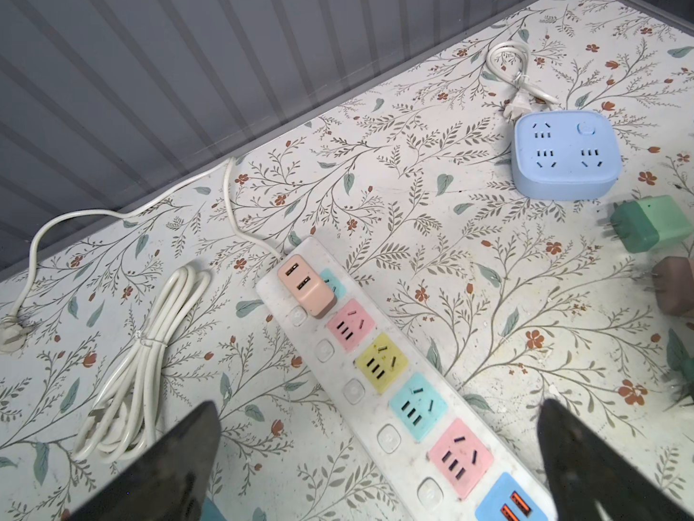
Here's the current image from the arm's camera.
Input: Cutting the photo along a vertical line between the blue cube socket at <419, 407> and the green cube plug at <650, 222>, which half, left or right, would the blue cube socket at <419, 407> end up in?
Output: left
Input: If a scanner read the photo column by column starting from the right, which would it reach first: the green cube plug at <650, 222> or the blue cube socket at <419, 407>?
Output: the green cube plug
